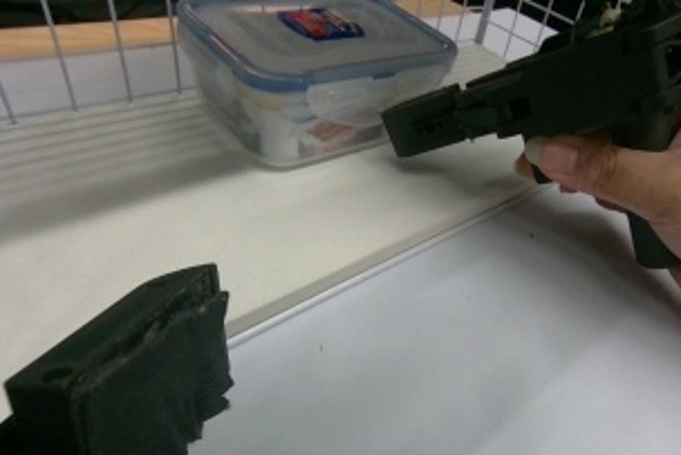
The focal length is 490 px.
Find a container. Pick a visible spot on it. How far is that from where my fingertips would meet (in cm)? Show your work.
Where the fingertips would meet: pixel (456, 301), depth ≈ 11.4 cm
Container: pixel (303, 66), depth ≈ 20.8 cm
Ahead = object depth - fingertip depth = 20.8 - 11.4 = 9.4 cm
Right of the fingertips ≈ -5.7 cm
Down from the fingertips ≈ -9.5 cm
Total distance = sqrt(ahead^2 + right^2 + down^2) = sqrt(9.4^2 + (-5.7)^2 + (-9.5)^2) = 14.5 cm
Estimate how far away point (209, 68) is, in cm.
21.9
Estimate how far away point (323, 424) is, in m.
0.167
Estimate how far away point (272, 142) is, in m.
0.222
